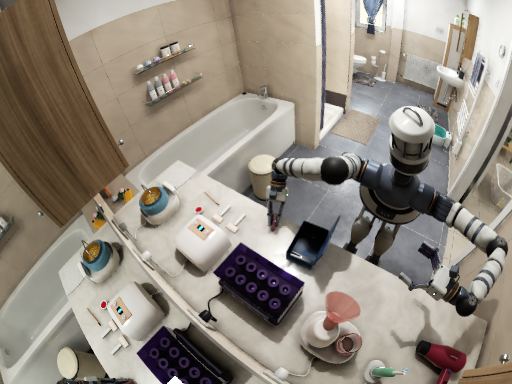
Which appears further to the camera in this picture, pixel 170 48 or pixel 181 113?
pixel 181 113

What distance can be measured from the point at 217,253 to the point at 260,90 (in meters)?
2.121

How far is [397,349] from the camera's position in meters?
0.537

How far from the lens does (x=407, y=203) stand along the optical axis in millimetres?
760

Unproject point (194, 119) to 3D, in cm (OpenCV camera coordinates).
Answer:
(-63.4, -74.7, 220.9)

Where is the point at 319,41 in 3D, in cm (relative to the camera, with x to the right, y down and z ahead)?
(56.7, -134.3, 167.1)

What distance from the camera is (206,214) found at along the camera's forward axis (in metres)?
1.040

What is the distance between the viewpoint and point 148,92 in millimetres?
1604

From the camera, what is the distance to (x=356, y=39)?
374.3 cm

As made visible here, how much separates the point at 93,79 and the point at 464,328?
252.5 centimetres

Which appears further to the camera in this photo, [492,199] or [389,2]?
[389,2]

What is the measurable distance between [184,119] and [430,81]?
179.30 inches

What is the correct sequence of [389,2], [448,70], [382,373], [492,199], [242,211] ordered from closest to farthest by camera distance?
1. [382,373]
2. [242,211]
3. [492,199]
4. [448,70]
5. [389,2]

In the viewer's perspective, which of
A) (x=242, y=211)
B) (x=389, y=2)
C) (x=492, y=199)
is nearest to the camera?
(x=242, y=211)

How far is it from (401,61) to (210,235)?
16.232 feet

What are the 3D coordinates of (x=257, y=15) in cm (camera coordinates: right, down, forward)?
(1.4, -170.3, 173.8)

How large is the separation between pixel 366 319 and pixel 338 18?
2989 millimetres

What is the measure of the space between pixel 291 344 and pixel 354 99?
3.700m

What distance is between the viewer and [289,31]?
1.695m

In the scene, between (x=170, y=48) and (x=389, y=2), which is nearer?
(x=170, y=48)

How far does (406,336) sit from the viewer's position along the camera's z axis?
55.9 cm

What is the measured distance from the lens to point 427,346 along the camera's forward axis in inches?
18.39

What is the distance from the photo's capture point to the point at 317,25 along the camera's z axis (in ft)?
5.048
